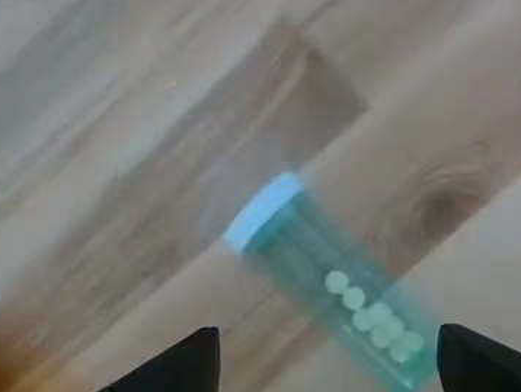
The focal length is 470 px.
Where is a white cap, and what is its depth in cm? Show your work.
Position in the image: (285, 187)
Opposite edges: (229, 241), (295, 176)
Span in the image = sqrt((295 - 229)**2 + (241 - 176)**2) = 93 px
Actual span ~ 2.8 cm
Depth = focal length * actual span / span in the image = 470 * 2.8 / 93 = 14.2 cm
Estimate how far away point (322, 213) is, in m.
0.141
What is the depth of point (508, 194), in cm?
13.8
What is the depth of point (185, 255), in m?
0.143
